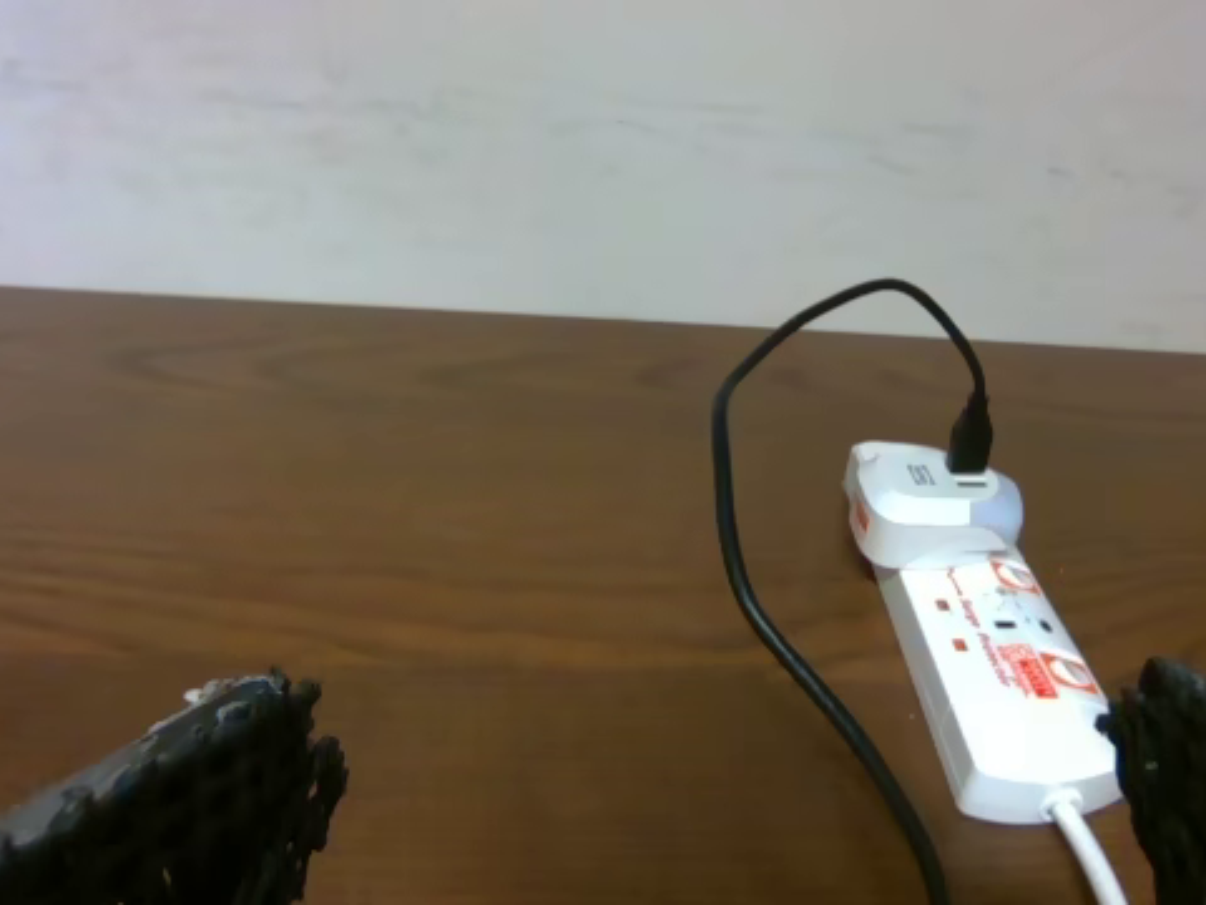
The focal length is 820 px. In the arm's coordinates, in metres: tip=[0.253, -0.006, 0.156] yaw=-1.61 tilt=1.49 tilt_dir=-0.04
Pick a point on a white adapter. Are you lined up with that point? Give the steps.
White adapter: pixel (930, 491)
Going straight down, the gripper lands: below the image
Offset right in the image ≈ 0.103 m
Offset up in the image ≈ 0.226 m
Image right, in the arm's axes = (cos(yaw), sin(yaw)) = (cos(-1.61), sin(-1.61)) = (-0.039, -0.999)
Image up, in the arm's axes = (-sin(yaw), cos(yaw)) = (0.999, -0.039)
Move = offset right × image right + offset up × image up = 0.103 × (-0.039, -0.999) + 0.226 × (0.999, -0.039) = (0.222, -0.112) m
Target = tip + move = (0.253, -0.006) + (0.222, -0.112) = (0.475, -0.118) m
Length of the move = √(0.222² + (-0.112)²) = 0.249 m
Lined up (within 0.02 m)? 0.249 ≥ 0.02, so no
